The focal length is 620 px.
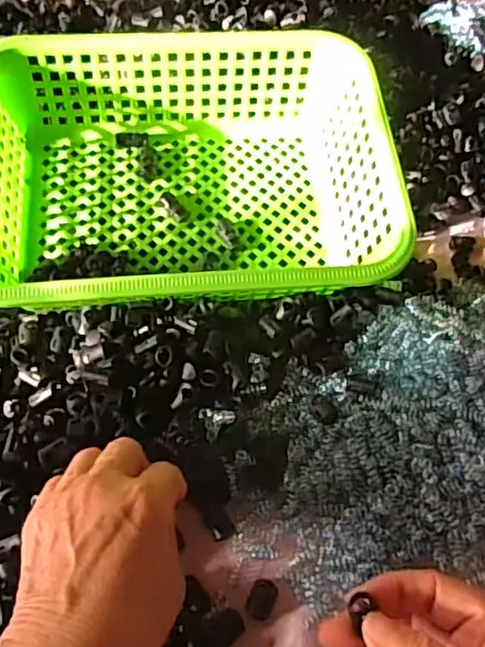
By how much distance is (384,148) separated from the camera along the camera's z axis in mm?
438

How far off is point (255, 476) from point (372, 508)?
7.3 cm

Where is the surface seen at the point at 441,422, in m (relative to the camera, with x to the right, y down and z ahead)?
(0.127, 0.063, 0.404)

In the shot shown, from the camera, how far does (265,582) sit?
1.211ft

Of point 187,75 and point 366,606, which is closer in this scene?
point 366,606

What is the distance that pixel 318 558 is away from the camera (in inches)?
14.76

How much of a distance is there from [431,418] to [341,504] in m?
0.08

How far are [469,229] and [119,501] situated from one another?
0.38m

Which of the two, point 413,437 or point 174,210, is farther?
point 174,210

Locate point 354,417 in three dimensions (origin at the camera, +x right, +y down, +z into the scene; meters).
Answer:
(0.071, 0.059, 0.403)

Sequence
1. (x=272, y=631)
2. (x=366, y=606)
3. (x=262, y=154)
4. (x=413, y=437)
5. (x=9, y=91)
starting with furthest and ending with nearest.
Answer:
1. (x=262, y=154)
2. (x=9, y=91)
3. (x=413, y=437)
4. (x=272, y=631)
5. (x=366, y=606)

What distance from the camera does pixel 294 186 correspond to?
0.51 meters

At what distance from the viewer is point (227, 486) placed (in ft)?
1.29

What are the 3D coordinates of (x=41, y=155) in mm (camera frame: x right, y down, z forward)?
(-165, -138, 503)

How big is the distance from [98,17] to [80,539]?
0.47m

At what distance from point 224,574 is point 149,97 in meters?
0.36

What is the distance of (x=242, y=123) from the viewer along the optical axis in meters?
0.53

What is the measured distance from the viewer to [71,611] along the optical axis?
0.27 metres

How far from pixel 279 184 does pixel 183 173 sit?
79mm

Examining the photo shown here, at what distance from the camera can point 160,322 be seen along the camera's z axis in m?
0.42

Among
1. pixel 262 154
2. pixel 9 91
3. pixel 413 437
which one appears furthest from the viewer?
pixel 262 154

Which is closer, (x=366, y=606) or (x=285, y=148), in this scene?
(x=366, y=606)

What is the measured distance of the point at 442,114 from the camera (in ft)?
1.77
